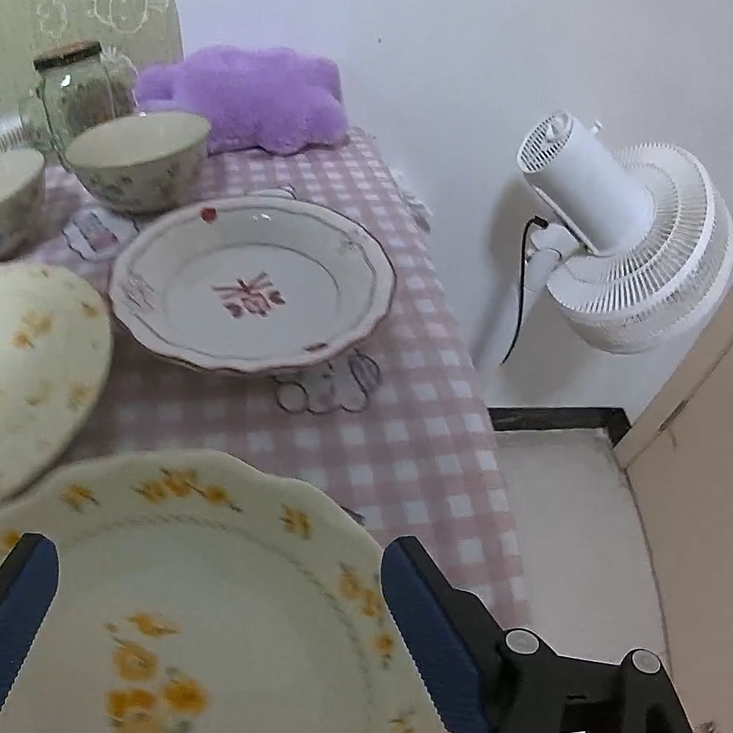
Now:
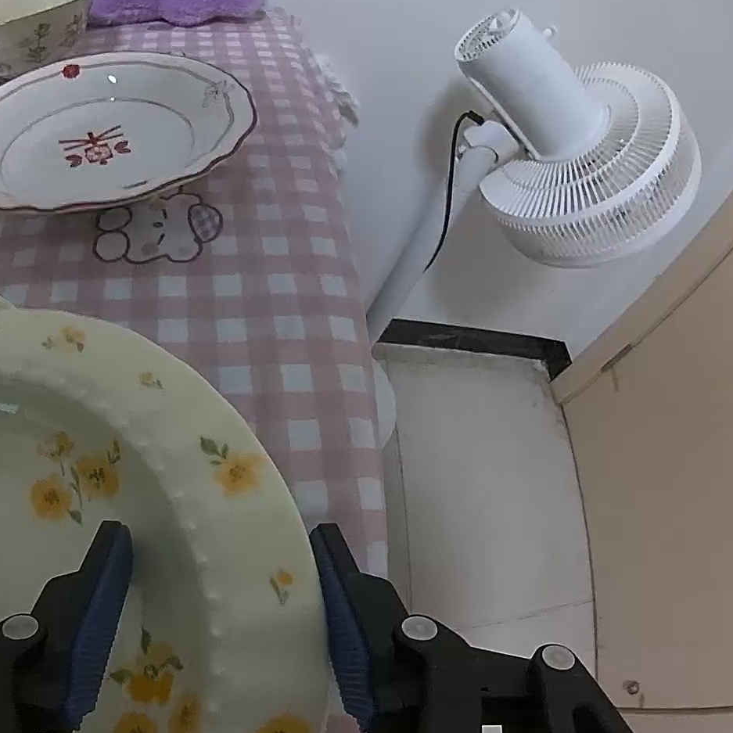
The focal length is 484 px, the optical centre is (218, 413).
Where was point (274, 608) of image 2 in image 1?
hidden
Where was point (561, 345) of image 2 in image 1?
[620, 411]
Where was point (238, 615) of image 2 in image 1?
hidden
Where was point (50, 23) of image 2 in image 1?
[179, 163]
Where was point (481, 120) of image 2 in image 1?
[545, 224]
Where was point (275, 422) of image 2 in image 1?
[449, 543]
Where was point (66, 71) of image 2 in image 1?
[204, 215]
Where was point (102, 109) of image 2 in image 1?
[243, 255]
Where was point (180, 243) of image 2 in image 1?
[350, 394]
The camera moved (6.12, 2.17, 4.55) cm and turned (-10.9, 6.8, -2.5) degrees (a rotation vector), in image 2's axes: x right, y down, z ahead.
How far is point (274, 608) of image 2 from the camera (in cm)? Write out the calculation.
Match in image 1: hidden, so can't triangulate
Estimated depth ~ 9.7 cm
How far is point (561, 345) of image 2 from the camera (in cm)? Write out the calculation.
Match in image 1: (620, 411)
Lens distortion: too large to triangulate
Estimated depth ~ 99.7 cm
